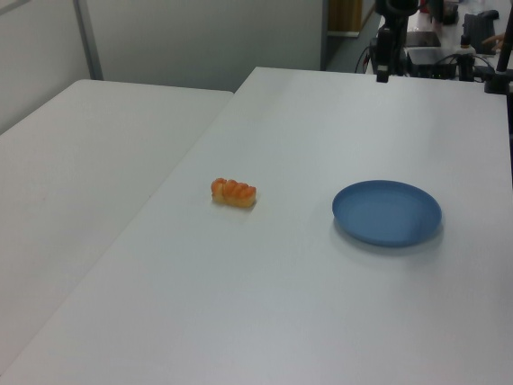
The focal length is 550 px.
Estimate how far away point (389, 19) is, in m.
0.961
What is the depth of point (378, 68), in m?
1.001
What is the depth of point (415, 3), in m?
0.949
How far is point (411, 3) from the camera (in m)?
0.943
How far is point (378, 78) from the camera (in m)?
1.012
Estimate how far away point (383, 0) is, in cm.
95.2
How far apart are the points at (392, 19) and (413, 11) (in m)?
0.037
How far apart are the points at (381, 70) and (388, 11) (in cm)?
10.2
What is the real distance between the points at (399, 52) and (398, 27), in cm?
9.3
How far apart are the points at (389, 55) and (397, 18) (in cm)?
6.4
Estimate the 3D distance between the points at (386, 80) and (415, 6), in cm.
13.2
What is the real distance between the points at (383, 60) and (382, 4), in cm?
9.5
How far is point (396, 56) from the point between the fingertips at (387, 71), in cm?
4.6
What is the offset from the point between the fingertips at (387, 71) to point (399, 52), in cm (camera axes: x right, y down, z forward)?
2.7, -4.0, 1.3
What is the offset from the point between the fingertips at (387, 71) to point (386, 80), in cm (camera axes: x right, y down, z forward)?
-1.4, 2.7, -4.0
